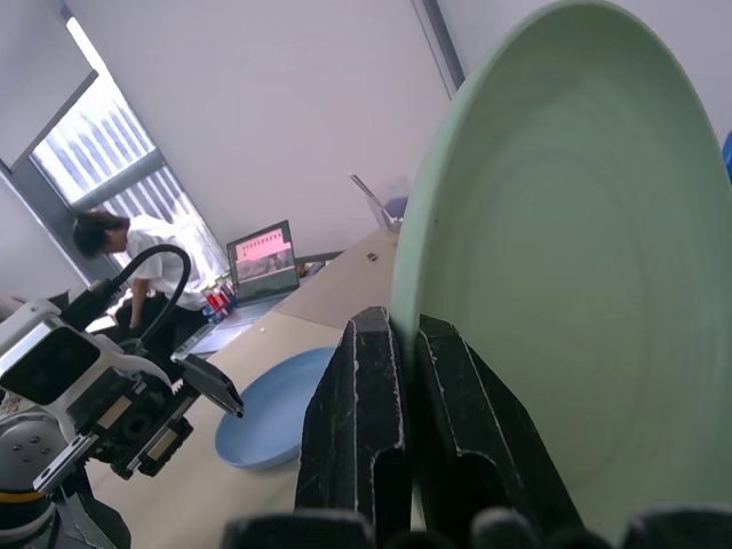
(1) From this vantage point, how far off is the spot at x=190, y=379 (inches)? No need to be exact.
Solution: 11 in.
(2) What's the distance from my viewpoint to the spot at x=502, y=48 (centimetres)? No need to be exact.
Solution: 10 cm.
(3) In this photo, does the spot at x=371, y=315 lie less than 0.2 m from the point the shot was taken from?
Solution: Yes.
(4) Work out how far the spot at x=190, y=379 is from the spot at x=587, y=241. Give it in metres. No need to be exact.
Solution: 0.23 m.
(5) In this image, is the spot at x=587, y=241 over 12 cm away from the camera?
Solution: Yes.
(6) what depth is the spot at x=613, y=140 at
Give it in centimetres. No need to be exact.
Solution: 16 cm.
